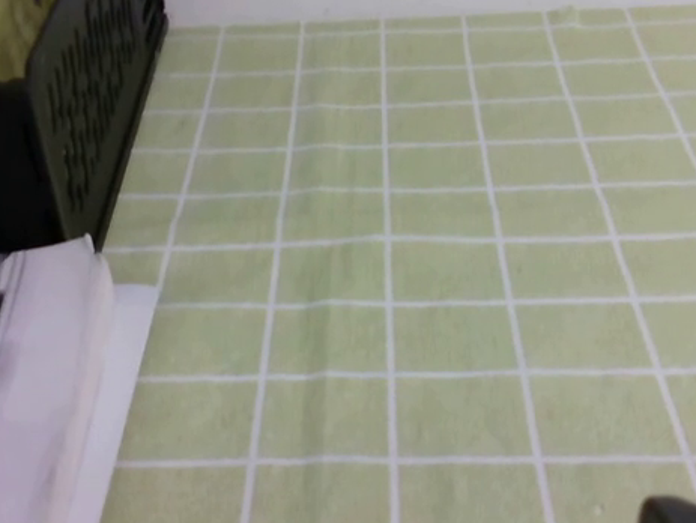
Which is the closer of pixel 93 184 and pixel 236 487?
pixel 236 487

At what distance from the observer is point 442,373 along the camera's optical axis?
333 mm

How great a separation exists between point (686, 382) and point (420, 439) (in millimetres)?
99

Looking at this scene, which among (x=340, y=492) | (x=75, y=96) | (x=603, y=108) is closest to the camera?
(x=340, y=492)

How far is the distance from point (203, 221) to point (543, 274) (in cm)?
15.2

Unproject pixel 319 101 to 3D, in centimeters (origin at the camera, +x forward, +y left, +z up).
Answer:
(49.2, 1.5, 8.6)

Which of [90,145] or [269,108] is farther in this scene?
[269,108]

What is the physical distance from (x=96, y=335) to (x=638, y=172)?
0.256m

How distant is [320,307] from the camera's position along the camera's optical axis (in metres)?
0.363

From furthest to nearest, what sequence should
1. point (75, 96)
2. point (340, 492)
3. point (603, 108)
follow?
point (603, 108)
point (75, 96)
point (340, 492)

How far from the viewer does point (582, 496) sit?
0.290 meters

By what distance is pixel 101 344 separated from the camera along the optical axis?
31.2 cm

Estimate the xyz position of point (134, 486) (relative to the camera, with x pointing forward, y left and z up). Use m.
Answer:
(0.295, 0.070, -0.074)

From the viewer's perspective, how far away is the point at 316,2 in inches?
22.03

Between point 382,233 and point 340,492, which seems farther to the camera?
point 382,233

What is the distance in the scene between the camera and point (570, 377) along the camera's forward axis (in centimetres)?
33.0

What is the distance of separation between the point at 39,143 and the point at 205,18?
0.270 meters

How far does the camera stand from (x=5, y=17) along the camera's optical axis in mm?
435

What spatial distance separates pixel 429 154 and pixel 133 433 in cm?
20.8

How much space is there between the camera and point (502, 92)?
486 mm

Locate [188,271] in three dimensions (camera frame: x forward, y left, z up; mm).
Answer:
(384, 68, -4)

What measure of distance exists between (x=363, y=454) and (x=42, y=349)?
0.112 metres

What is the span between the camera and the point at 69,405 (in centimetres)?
28.2
